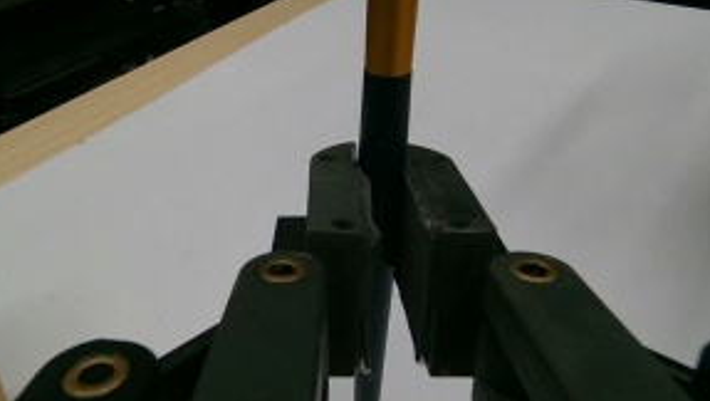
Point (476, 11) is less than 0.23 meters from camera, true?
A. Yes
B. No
B.
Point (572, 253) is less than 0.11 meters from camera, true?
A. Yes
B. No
B.
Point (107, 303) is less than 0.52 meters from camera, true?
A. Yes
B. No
A.
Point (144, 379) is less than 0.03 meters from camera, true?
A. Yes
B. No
B.
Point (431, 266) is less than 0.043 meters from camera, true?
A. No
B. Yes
A.
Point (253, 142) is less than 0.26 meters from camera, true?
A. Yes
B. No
B.
